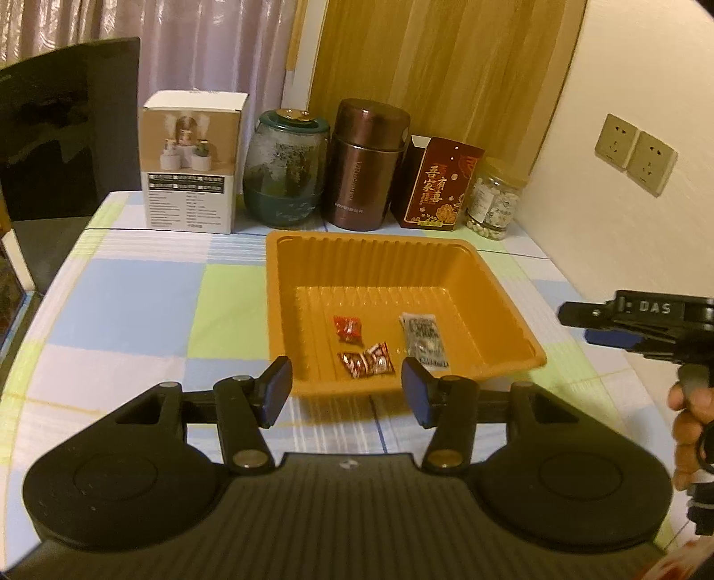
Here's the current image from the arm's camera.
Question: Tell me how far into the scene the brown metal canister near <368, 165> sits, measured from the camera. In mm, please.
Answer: Maybe 461 millimeters.

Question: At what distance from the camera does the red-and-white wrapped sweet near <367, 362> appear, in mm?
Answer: Close to 326 millimeters.

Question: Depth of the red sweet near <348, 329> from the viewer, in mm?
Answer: Estimated at 348 millimeters.

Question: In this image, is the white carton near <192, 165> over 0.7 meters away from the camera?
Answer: nope

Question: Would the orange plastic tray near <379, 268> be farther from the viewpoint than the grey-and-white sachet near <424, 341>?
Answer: yep

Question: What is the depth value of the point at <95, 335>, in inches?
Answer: Depth: 10.7 inches.

